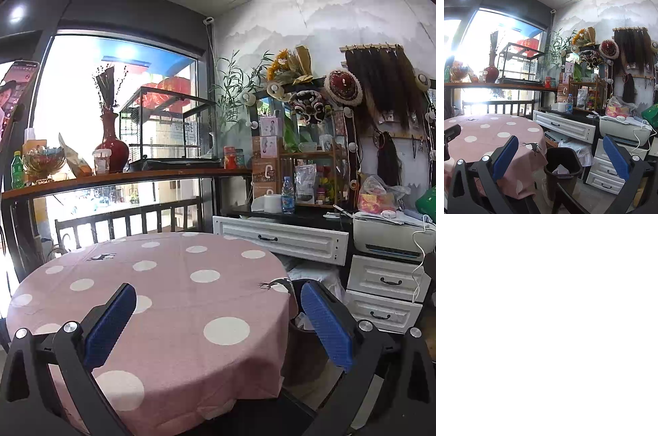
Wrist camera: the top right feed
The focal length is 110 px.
(1) Please report the distance between the lens and pixel (591,109). I need it in centimetres. Just the number.
Solution: 105.3
(2) What's the camera's distance to pixel (583,98) in centimetres? Just the number.
Solution: 109.2
(3) distance from camera to pixel (564,71) in centimetres? Just the number.
Solution: 147.0
(4) Pixel (572,78) is how far from the camera in centimetres? Just the number.
Solution: 116.0
(5) Is pixel (578,34) less than 200 centimeters away from where the picture was taken? Yes or no?
Solution: Yes
